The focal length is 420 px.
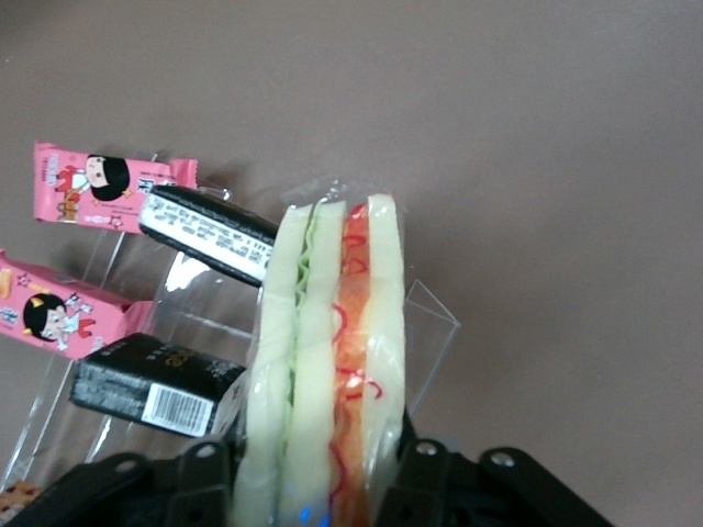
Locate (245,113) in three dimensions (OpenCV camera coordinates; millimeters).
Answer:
(-88, -119, 333)

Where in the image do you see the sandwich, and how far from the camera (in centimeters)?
(330, 329), 13.0 centimeters

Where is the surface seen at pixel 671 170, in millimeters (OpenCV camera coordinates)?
(241, -72, 320)

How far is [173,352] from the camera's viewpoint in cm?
23.7

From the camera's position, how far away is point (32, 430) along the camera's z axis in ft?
1.199

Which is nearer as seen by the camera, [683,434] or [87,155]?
[87,155]

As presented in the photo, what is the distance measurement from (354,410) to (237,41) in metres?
0.315

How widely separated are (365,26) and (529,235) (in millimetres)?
206

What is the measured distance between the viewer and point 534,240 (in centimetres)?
33.0

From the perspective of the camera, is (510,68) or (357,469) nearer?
(357,469)

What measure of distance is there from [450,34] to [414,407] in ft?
0.968

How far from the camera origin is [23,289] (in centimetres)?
28.6

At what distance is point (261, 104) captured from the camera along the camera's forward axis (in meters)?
0.332

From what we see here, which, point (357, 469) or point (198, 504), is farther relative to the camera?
point (357, 469)

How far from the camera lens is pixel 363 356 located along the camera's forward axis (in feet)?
0.411

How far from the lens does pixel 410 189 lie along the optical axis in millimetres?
332

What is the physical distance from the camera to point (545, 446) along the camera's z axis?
34.4cm

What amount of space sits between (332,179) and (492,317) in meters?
0.168
